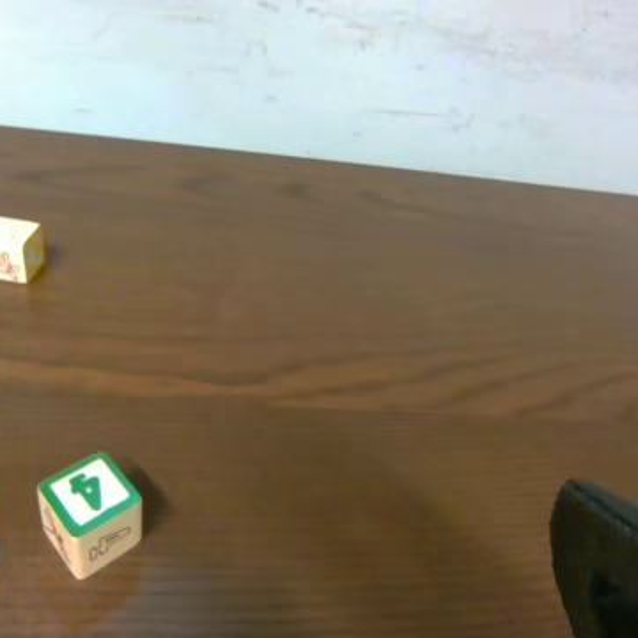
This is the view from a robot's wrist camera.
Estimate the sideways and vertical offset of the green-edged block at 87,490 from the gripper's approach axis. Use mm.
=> left by 68, down by 81
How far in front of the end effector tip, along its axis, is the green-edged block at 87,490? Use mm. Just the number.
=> 100
